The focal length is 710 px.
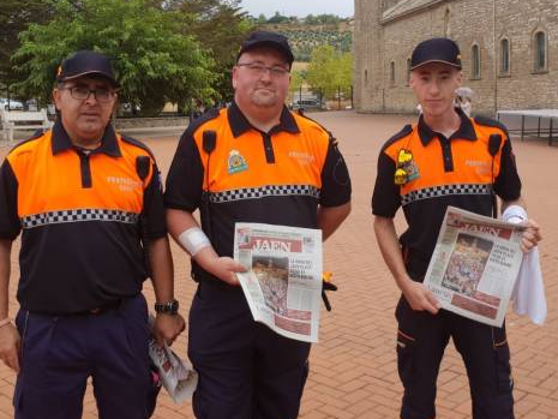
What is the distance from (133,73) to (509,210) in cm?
2542

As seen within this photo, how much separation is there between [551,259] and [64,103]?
6946 millimetres

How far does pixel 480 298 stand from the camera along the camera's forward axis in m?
3.04

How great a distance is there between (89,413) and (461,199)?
105 inches

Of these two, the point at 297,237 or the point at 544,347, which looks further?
the point at 544,347

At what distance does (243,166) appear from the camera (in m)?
2.87

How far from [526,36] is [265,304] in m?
37.9

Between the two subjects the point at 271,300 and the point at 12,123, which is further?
the point at 12,123

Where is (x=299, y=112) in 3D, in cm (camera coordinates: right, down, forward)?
(9, -45, 332)

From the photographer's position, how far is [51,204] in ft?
8.87

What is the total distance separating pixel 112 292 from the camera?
9.05ft

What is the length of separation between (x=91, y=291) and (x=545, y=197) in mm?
11892

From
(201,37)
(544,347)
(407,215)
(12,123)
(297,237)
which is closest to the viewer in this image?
(297,237)

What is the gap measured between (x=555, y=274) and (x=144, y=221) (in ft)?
19.6

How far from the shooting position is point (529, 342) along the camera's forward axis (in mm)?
5588

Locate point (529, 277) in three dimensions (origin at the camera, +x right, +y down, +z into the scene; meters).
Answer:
(1.07, 0.29, 3.07)

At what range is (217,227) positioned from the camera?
115 inches

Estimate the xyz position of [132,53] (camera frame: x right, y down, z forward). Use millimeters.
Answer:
(-5878, -6261, 28330)

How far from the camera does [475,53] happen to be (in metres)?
42.9

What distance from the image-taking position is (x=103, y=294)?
2740 millimetres

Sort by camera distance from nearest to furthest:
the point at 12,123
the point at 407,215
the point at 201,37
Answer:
the point at 407,215 → the point at 12,123 → the point at 201,37

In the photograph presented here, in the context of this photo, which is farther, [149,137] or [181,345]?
[149,137]

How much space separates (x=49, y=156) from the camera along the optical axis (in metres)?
2.75
